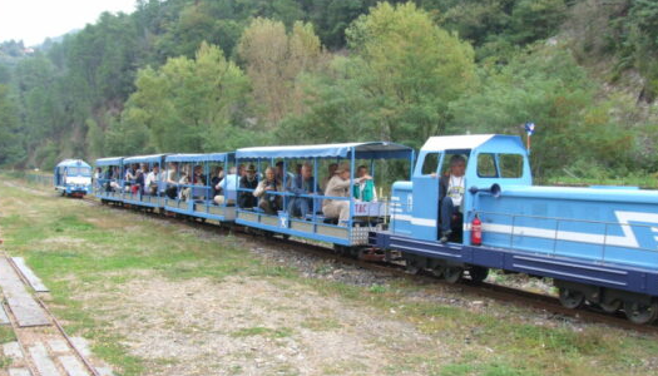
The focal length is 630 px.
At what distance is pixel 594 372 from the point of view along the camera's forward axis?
23.9 feet

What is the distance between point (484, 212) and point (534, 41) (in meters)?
50.2

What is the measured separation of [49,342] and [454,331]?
5.62 meters

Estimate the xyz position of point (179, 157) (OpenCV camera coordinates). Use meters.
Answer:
(-6.13, -1.26, 25.95)

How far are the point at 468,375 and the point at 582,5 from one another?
55.6 m

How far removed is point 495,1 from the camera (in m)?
60.7

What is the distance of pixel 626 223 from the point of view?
372 inches

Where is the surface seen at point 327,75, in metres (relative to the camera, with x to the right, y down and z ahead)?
(-0.08, -6.74, 38.28)

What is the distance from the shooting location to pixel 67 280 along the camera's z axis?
12782 millimetres

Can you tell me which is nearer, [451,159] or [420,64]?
[451,159]

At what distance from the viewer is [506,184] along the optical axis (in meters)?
12.1

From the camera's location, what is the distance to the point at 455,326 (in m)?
9.46

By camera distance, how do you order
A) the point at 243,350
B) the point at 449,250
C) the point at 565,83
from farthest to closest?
the point at 565,83 > the point at 449,250 > the point at 243,350

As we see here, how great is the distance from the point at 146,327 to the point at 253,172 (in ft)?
37.1

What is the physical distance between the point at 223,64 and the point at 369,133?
24718 millimetres

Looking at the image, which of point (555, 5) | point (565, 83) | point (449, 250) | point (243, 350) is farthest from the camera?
point (555, 5)

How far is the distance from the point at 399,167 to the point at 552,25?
40821 millimetres

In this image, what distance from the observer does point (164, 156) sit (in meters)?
28.1

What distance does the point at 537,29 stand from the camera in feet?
193

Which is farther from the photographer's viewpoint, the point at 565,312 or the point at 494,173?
the point at 494,173

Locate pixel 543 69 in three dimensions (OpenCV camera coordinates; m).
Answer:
(10.77, -5.95, 32.13)

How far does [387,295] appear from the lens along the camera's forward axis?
11.8 metres

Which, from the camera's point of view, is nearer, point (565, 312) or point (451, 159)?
point (565, 312)
